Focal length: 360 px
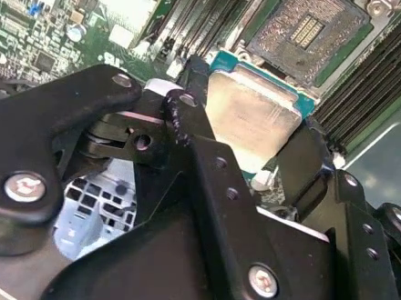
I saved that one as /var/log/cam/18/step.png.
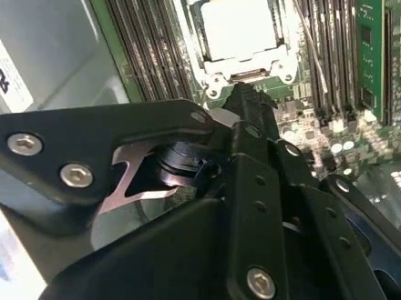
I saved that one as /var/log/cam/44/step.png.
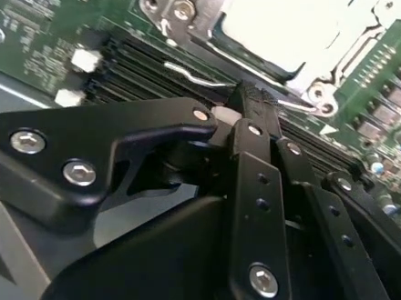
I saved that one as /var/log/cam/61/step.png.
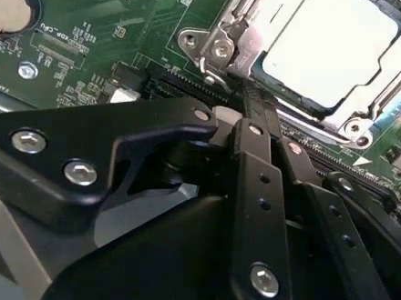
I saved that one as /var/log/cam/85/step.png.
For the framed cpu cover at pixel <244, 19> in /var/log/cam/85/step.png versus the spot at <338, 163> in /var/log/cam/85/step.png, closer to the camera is the framed cpu cover at pixel <244, 19> in /var/log/cam/85/step.png.
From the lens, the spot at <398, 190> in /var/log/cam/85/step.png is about 7 inches away.
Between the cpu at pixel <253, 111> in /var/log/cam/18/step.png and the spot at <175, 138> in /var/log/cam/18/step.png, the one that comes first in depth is the spot at <175, 138> in /var/log/cam/18/step.png.
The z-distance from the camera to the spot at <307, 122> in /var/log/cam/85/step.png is 6 inches.
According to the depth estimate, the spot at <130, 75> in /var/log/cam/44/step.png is 10 inches from the camera.
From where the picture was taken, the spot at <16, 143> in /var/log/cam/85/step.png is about 3 inches away.
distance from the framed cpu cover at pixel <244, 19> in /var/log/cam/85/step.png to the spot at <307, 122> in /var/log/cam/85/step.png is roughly 2 inches
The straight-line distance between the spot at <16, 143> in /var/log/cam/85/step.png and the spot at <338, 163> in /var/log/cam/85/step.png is 6 inches.
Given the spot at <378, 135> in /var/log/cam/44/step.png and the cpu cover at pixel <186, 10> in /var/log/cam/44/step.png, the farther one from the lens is the spot at <378, 135> in /var/log/cam/44/step.png.
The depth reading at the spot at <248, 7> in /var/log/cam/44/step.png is 9 inches.
